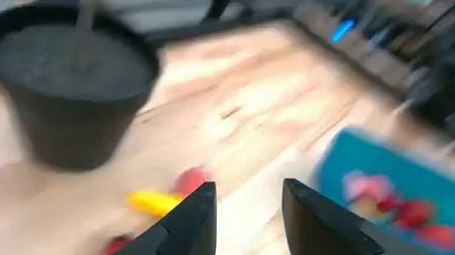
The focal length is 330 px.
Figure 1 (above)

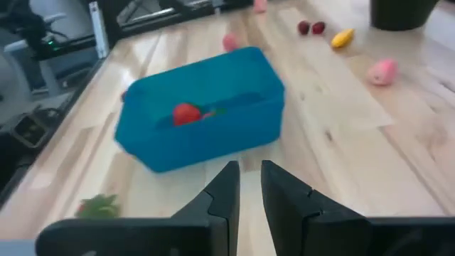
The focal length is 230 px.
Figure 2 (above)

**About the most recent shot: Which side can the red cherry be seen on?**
right

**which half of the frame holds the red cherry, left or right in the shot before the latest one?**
right

